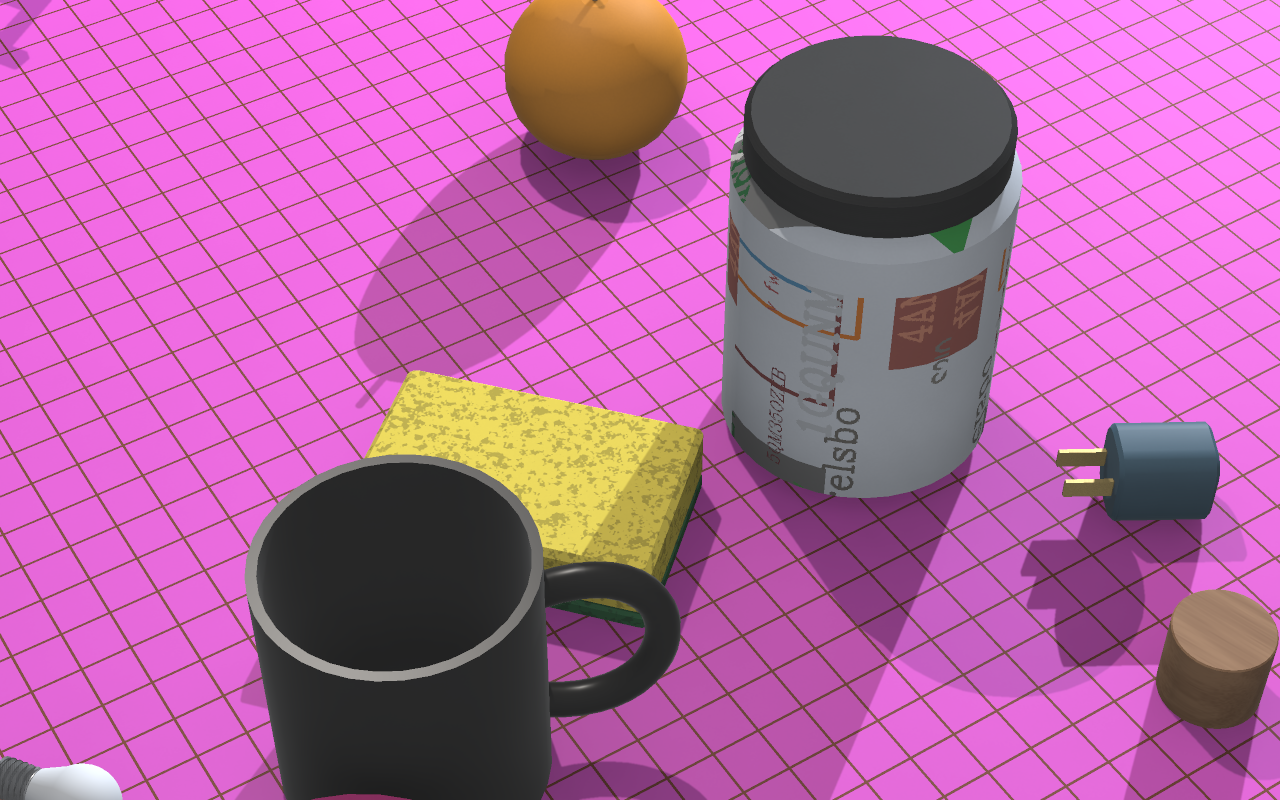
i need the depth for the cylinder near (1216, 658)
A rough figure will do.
64 cm.
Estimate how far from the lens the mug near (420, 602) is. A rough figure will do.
66 cm.
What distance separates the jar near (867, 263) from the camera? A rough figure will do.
64 cm.
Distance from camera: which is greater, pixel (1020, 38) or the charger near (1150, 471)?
Pixel (1020, 38).
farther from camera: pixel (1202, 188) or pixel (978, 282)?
Pixel (1202, 188).
